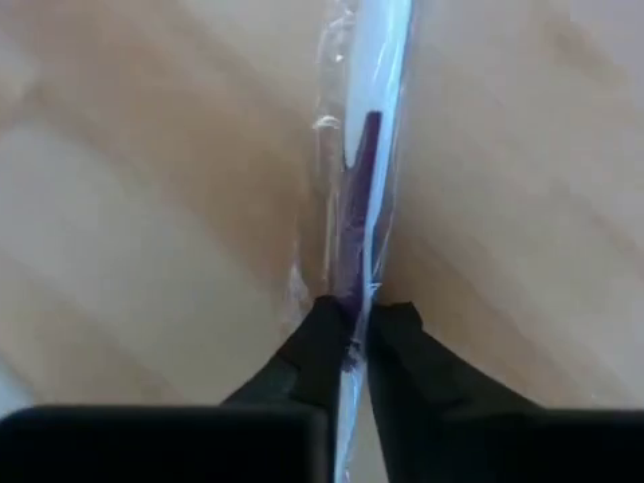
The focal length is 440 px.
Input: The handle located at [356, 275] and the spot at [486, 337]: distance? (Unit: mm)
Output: 35 millimetres.
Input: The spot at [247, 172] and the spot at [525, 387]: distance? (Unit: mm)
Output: 85 millimetres.
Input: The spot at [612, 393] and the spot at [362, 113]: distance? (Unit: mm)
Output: 89 millimetres.
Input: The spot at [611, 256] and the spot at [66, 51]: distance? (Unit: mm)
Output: 131 millimetres.
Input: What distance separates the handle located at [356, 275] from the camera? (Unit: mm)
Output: 101 millimetres.
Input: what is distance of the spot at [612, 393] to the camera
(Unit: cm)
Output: 10.5 centimetres.
